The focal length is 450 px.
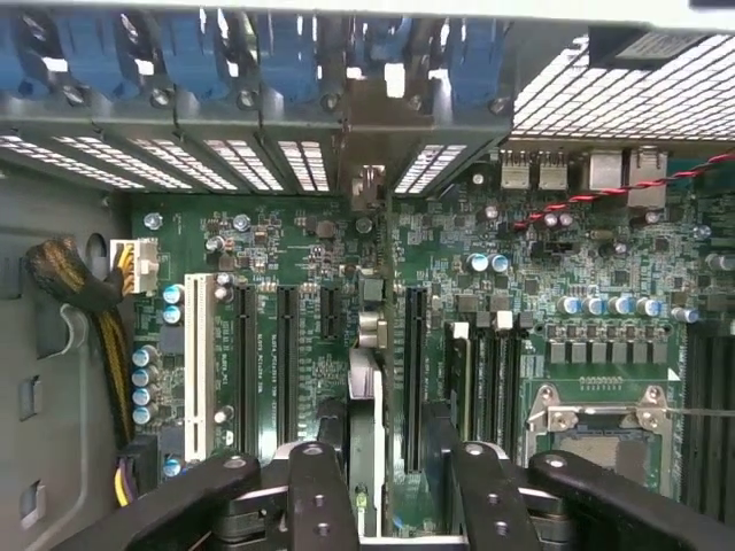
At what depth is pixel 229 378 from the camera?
0.216 meters

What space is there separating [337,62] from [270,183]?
0.089m

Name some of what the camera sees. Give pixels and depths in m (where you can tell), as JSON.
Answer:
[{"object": "CPU socket", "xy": [598, 419], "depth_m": 0.224}, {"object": "motherboard", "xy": [551, 264], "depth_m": 0.223}, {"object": "gpu", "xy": [364, 402]}]

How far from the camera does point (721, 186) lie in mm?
215

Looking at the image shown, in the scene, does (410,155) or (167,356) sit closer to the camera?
(410,155)

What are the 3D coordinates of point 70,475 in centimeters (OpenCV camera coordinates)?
(-11.9, 7.8, 18.0)

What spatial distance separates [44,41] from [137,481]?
175mm

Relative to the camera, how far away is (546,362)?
0.733ft

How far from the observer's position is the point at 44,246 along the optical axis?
150mm

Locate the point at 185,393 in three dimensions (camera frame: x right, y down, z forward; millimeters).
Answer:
(-82, 51, 204)

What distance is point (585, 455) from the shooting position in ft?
0.737

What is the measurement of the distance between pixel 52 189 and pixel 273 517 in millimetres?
147

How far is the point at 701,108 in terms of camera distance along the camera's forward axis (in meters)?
0.149

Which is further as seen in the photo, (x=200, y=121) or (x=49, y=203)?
(x=49, y=203)

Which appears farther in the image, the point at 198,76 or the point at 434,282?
the point at 434,282

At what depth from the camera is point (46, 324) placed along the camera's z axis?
16.4 cm

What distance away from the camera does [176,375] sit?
0.215 metres

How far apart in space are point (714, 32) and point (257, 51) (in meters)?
0.083
